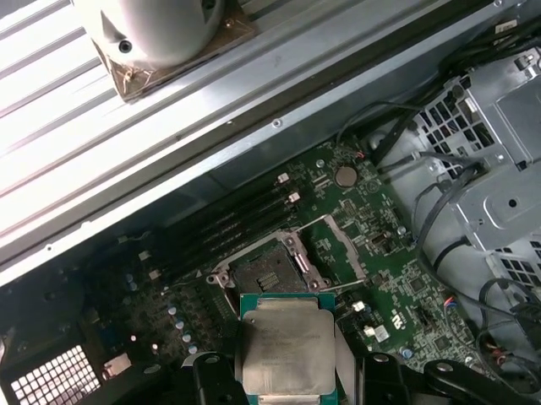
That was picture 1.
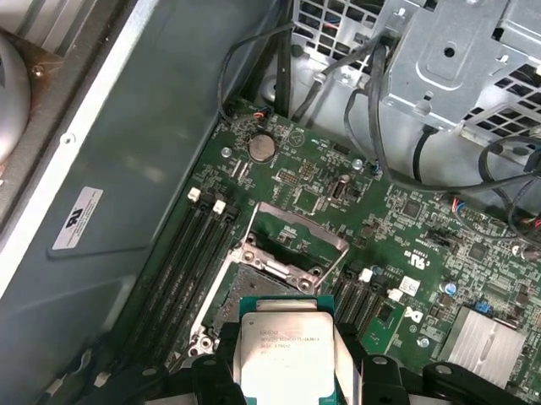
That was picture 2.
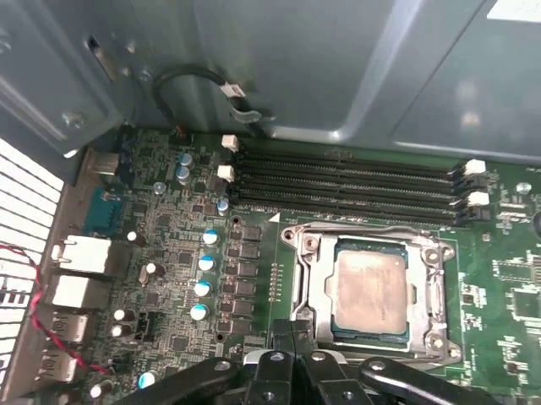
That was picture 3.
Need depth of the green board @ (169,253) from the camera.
about 194 millimeters
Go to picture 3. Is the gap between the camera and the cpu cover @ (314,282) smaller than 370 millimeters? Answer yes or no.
yes
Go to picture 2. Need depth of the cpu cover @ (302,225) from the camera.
about 254 millimeters
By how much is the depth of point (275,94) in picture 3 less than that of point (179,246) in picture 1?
140 millimeters
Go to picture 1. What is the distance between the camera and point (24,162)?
about 361 millimeters
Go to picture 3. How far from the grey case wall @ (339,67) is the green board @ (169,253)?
about 135 millimeters
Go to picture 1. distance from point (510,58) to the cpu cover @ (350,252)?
about 199 millimeters
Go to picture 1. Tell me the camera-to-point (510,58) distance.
about 247 millimeters
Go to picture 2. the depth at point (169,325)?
about 251 millimeters
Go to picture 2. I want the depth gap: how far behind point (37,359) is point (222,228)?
about 75 millimeters
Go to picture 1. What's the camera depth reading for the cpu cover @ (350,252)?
about 320 millimeters
